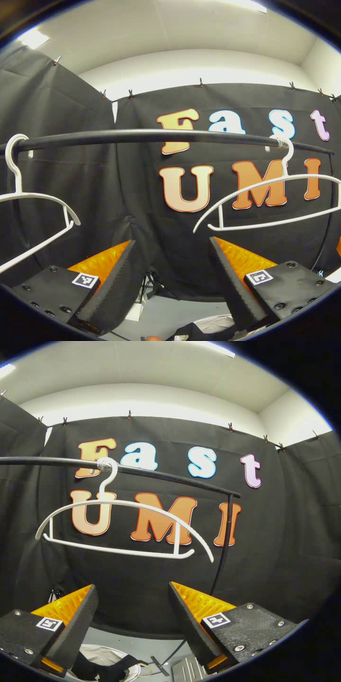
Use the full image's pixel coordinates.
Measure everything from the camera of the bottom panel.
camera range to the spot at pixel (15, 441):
51.8cm.
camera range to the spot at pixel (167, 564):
93.9cm.
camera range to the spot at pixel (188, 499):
94.4cm.
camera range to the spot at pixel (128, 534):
91.1cm.
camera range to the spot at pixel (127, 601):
92.1cm.
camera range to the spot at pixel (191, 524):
95.0cm.
